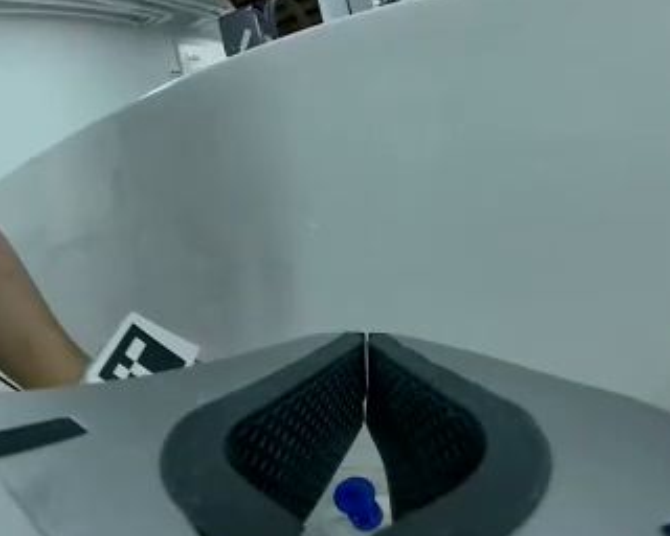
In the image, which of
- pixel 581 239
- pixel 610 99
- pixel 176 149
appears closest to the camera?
pixel 610 99

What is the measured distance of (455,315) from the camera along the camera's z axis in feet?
1.07

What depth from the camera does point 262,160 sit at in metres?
0.29

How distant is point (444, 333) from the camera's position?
1.118 ft

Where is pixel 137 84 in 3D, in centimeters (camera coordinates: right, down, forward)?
(-296.1, -246.0, 375.6)

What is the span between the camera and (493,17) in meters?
0.18

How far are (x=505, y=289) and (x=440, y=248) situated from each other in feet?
0.28

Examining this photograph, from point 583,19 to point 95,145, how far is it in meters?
0.58

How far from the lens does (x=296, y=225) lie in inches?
12.50

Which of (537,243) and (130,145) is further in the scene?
(130,145)

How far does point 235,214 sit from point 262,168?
0.216ft

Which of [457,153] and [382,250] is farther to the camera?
[382,250]

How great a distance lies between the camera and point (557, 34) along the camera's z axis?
0.559 ft

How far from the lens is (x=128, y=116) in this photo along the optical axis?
323 mm

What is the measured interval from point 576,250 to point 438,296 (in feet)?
0.48

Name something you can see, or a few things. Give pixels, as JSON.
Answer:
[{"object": "blue cap", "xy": [356, 505]}]

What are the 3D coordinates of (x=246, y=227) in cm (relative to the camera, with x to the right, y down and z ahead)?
(-9.5, -4.1, 33.6)

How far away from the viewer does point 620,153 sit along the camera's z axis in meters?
0.20
